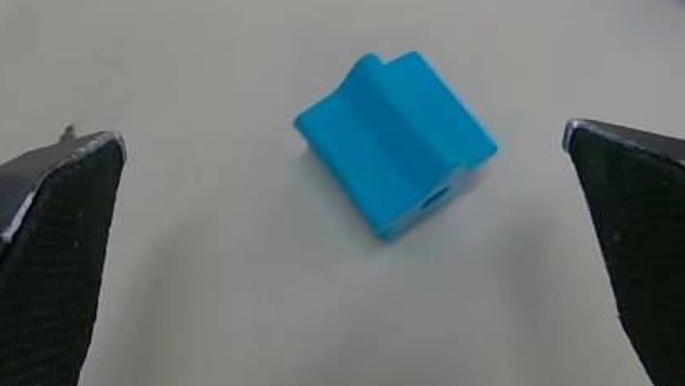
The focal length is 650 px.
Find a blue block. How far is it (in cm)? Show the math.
Position in the image: (393, 133)
Endpoints: (341, 183), (450, 90)
Apparent span = sqrt((450 - 341)^2 + (183 - 90)^2) = 143 px
Actual span ≈ 3.0 cm
Distance from the camera = focal length * actual span / apparent span = 650 * 3.0 / 143 = 13.6 cm
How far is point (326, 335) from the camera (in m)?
0.12
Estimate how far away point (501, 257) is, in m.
0.13
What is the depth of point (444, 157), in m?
0.12
